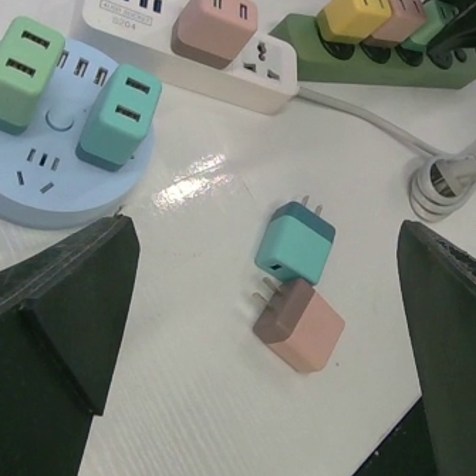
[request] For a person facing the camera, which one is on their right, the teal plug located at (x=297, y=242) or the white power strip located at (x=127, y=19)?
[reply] the white power strip
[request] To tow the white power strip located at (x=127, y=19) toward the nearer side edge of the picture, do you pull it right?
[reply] no
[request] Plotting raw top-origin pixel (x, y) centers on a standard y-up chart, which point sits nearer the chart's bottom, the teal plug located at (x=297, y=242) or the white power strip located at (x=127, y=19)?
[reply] the white power strip
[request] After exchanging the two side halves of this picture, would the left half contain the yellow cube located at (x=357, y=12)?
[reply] yes
